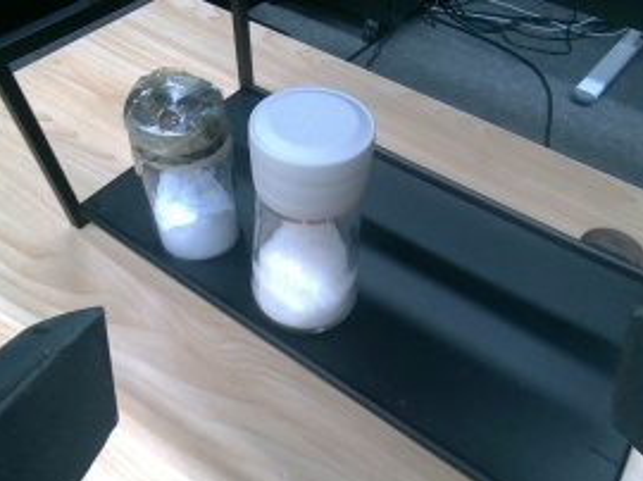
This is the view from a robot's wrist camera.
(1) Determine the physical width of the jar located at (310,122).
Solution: Best guess: 5.1 cm.
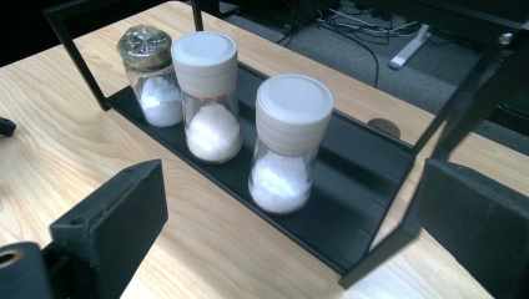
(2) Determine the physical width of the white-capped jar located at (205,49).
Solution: Best guess: 4.9 cm.
